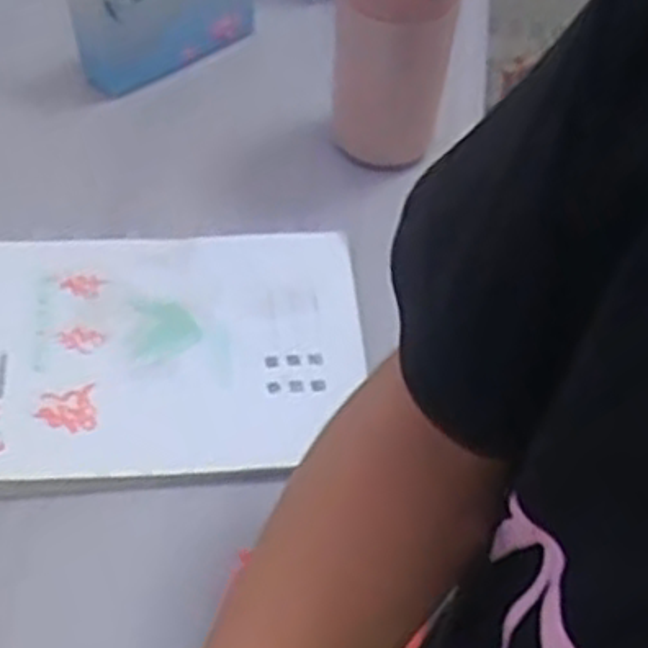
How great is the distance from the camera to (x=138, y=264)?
662 mm

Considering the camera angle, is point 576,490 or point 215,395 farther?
point 215,395

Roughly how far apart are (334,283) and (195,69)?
0.840 feet

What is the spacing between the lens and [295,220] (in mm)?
690

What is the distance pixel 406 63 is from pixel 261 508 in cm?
30.3

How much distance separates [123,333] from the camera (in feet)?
2.069

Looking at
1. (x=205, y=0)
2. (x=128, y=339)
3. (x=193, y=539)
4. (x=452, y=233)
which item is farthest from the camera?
(x=205, y=0)

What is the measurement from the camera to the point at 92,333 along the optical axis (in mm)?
629

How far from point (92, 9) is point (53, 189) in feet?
0.417

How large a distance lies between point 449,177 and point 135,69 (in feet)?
1.328

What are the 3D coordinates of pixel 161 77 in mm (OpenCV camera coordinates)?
(-124, -188, 794)

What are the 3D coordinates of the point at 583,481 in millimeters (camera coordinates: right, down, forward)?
(105, 64, 415)

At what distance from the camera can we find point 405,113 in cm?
70.1

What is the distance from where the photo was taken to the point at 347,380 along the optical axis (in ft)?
1.985

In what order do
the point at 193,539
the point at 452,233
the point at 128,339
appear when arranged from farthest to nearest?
the point at 128,339 → the point at 193,539 → the point at 452,233

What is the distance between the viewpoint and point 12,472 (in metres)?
0.565

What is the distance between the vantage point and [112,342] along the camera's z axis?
2.052 feet

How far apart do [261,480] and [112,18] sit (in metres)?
0.360

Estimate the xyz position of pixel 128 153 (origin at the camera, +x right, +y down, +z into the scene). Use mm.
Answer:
(-141, -123, 751)

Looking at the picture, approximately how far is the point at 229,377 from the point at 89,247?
0.446 feet

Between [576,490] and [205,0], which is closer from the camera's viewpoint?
[576,490]

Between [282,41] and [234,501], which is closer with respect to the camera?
[234,501]

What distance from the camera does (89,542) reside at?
1.815 ft
